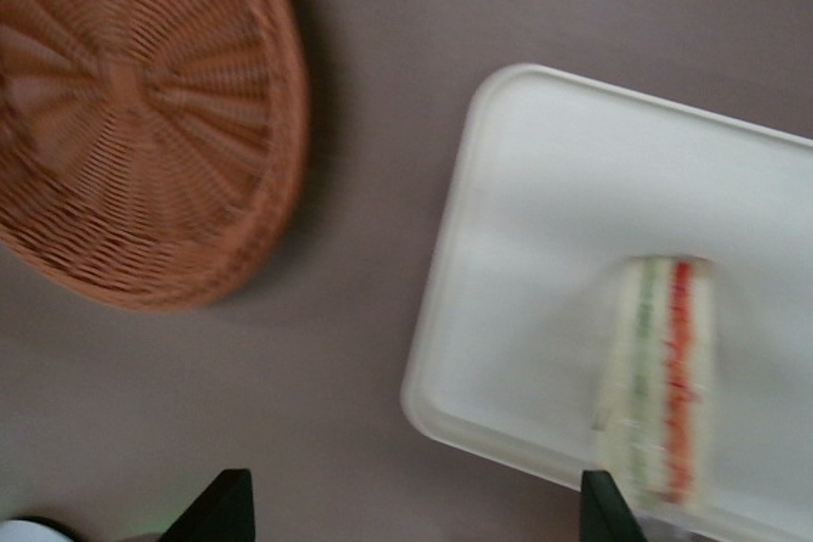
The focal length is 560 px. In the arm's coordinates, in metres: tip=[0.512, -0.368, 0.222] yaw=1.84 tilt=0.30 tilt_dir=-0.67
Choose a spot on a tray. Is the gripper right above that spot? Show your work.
Tray: pixel (545, 178)
Going straight down, the gripper lands at: (520, 270)
Gap right in the picture: about 0.014 m
Gap up in the picture: about 0.059 m
Picture right, in the arm's axes = (cos(yaw), sin(yaw)) = (cos(1.84), sin(1.84)) = (-0.266, 0.964)
Picture up, in the arm's axes = (-sin(yaw), cos(yaw)) = (-0.964, -0.266)
Move = gap right * picture right + gap up * picture up = 0.014 * (-0.266, 0.964) + 0.059 * (-0.964, -0.266) = (-0.061, -0.002) m
New position = tip + move = (0.512, -0.368) + (-0.061, -0.002) = (0.451, -0.370) m
Length of the move = sqrt((-0.061)^2 + (-0.002)^2) = 0.061 m
Lined up (within 0.02 m)? 0.061 >= 0.02, so no
